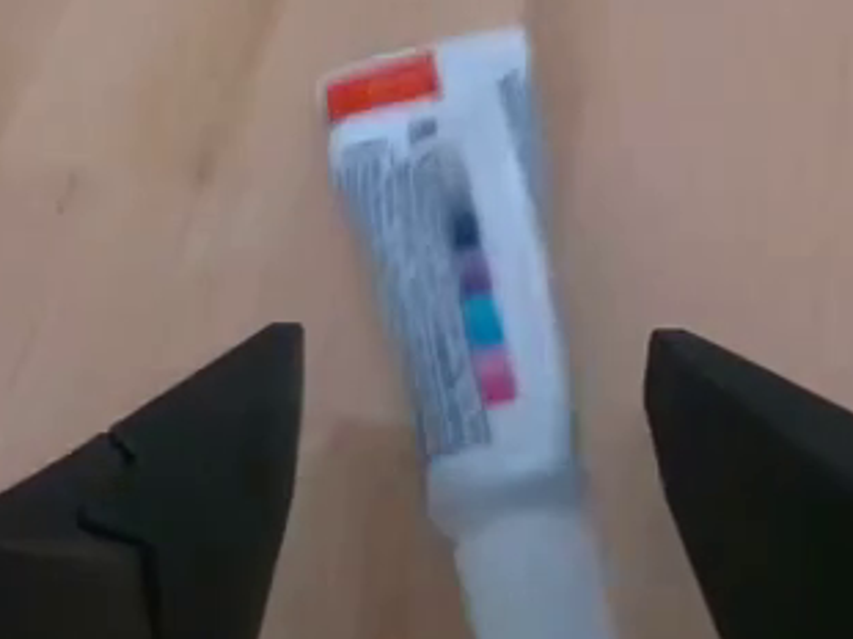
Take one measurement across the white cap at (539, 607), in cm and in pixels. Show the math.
True size ~ 1.8 cm
Edges: (471, 621), (603, 595)
Size in the image = sqrt((603 - 471)**2 + (621 - 595)**2) = 135 px
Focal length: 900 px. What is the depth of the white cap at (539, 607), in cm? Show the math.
Distance from the camera = focal length * true size / size in the image = 900 * 1.8 / 135 = 12.0 cm
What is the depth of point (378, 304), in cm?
14.0
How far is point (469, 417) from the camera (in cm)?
11.4
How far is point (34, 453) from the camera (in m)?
0.14
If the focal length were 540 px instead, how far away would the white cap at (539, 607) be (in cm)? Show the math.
Distance from the camera = focal length * true size / size in the image = 540 * 1.8 / 135 = 7.2 cm
